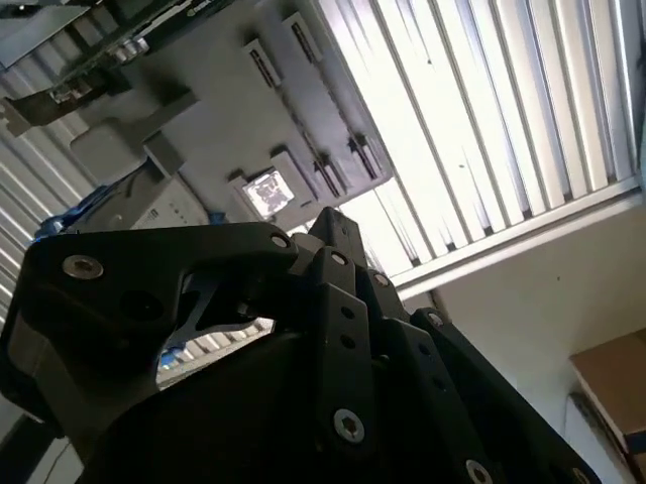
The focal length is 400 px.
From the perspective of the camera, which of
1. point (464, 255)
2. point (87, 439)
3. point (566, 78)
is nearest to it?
point (87, 439)

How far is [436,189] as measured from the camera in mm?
382

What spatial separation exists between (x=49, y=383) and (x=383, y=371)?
0.064 meters

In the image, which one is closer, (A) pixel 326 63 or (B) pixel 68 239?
(B) pixel 68 239

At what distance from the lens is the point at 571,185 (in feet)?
1.238

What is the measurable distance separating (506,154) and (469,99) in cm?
6.5

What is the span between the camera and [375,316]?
0.106 metres

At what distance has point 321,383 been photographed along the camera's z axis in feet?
0.222

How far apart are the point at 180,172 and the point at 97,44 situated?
0.118m

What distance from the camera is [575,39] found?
314 millimetres

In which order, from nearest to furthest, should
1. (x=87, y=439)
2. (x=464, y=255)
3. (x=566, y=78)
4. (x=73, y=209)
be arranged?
(x=87, y=439), (x=73, y=209), (x=566, y=78), (x=464, y=255)

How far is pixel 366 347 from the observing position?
0.083 meters

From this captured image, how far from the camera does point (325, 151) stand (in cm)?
35.2

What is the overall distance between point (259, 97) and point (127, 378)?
0.298 metres

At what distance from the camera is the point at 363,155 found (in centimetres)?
33.7

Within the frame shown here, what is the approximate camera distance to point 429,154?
0.364 metres

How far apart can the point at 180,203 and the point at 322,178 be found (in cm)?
12.5

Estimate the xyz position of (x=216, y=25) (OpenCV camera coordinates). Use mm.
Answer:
(-81, -165, 302)

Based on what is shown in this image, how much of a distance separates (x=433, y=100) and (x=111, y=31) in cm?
26.6

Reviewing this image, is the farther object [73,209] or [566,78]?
[566,78]

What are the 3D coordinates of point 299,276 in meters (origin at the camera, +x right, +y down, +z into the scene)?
(-0.006, 0.010, 0.110)

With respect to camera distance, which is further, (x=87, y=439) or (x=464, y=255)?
(x=464, y=255)

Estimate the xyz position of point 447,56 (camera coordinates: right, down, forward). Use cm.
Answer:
(10.1, -14.9, 32.1)
